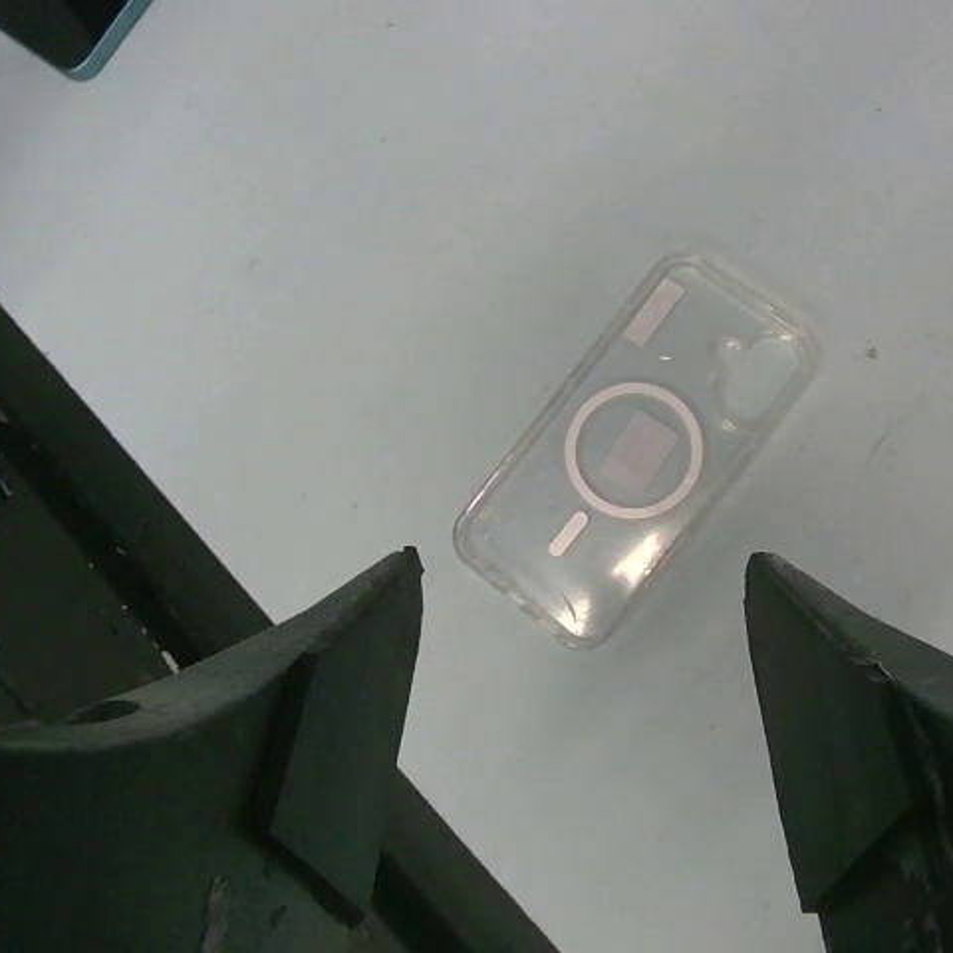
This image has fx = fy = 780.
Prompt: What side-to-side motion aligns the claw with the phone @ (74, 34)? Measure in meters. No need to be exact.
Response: 0.24 meters left.

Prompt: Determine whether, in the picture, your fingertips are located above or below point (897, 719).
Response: Above.

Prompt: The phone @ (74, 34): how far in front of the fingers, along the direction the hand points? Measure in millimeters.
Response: Roughly 302 millimeters.

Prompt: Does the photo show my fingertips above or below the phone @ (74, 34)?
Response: Below.

